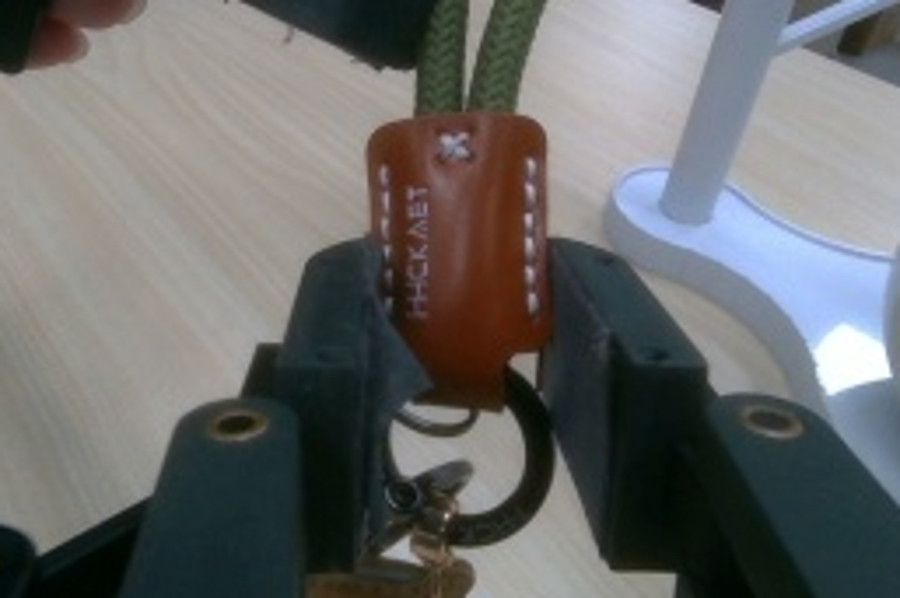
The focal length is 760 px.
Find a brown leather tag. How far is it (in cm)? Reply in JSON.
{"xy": [457, 166], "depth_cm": 9.0}
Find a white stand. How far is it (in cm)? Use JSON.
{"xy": [803, 285], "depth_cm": 26.4}
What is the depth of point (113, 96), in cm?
35.2
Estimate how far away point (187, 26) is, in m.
0.413
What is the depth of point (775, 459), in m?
0.063
